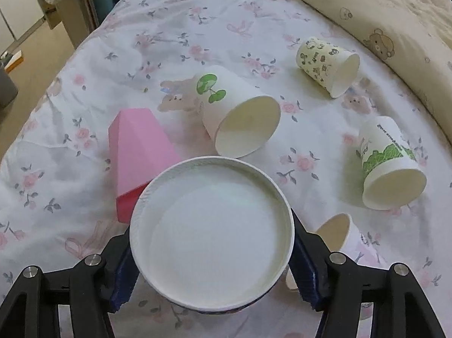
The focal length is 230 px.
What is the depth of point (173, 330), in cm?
14.6
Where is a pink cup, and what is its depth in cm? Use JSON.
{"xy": [141, 149], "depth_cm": 16.7}
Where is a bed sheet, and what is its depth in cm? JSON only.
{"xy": [47, 210], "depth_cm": 19.1}
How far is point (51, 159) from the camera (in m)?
0.221
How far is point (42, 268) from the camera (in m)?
0.158
